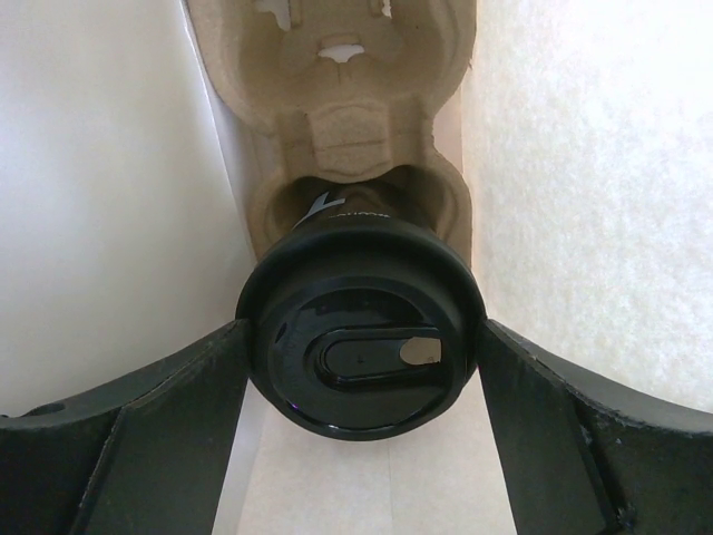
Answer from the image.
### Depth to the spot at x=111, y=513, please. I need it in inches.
2.8 inches

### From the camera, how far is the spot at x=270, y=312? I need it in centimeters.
13.7 centimeters

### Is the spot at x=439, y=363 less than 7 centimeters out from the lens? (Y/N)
N

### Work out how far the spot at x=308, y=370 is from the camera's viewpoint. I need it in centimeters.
14.7 centimeters

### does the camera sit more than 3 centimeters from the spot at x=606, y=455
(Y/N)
Y

